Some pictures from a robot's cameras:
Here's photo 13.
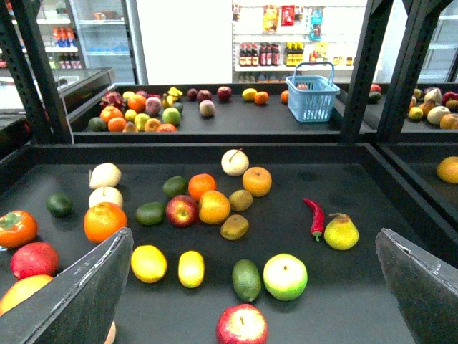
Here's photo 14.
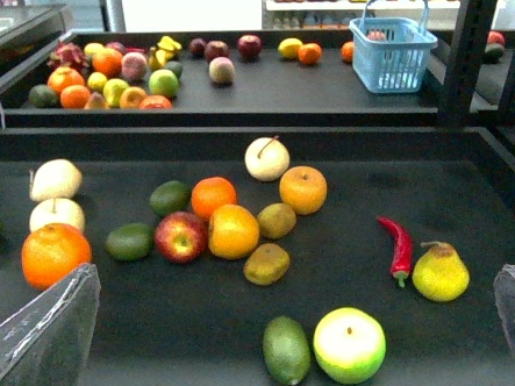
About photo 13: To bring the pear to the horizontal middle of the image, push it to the left.
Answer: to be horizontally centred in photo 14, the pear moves right.
